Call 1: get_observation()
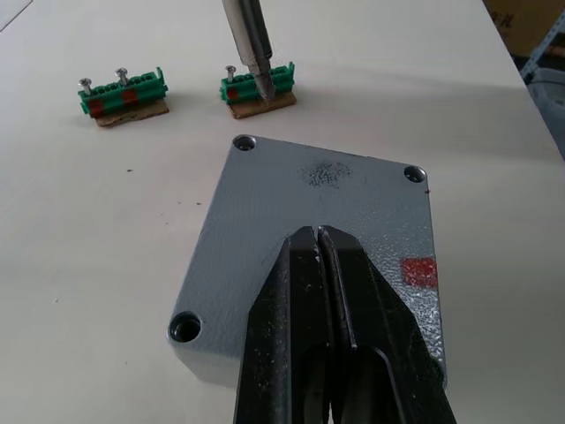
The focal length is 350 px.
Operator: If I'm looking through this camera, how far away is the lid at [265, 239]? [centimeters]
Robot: 10.4 cm
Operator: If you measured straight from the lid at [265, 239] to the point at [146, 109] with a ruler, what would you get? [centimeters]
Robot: 15.1 cm
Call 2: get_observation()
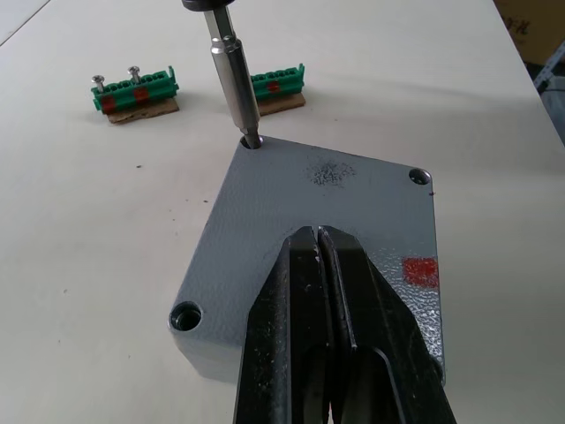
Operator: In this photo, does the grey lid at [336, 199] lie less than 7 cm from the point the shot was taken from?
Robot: no
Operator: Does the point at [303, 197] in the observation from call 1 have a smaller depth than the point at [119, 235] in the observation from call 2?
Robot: yes
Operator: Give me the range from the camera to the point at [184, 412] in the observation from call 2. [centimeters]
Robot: 12.5 cm
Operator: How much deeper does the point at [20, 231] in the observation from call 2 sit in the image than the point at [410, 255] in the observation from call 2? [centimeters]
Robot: 5.3 cm
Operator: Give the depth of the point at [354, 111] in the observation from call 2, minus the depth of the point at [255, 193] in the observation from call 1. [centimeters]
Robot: 11.7 cm
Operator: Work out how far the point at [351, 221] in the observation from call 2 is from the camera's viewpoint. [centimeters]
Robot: 11.0 cm
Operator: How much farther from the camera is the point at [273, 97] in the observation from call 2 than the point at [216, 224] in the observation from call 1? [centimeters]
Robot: 11.9 cm
